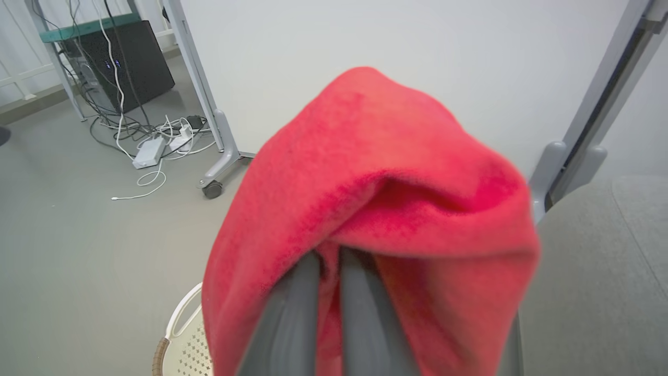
**Would you say the spot at pixel [579, 231] sits under 10 cm away from the camera?**
no

**From where the camera stands, is the spot at pixel [142, 186] or the spot at pixel [108, 34] closer? Answer in a sentence.**
Out of the spot at pixel [142, 186] and the spot at pixel [108, 34], closest to the camera is the spot at pixel [142, 186].

**Guess how far the spot at pixel [205, 79] is from the lens. (Unit: cm) No need to be exact. Answer in a sentence.**
The image puts the spot at pixel [205, 79] at a depth of 82 cm.

**The spot at pixel [183, 214] — depth? (Unit: cm) No need to be exact. Answer in a sentence.**
The spot at pixel [183, 214] has a depth from the camera of 85 cm.

**Which object lies further away from the lens, the spot at pixel [608, 249] or the spot at pixel [171, 151]? Answer in a sentence.**
When the spot at pixel [608, 249] and the spot at pixel [171, 151] are compared by camera distance, the farther is the spot at pixel [171, 151].

**Give me the direct distance from the spot at pixel [205, 79] to the spot at pixel [579, 231]. (Unit: cm) No need to be exact. Answer in a sentence.**
The segment joining the spot at pixel [205, 79] and the spot at pixel [579, 231] has a length of 97 cm.

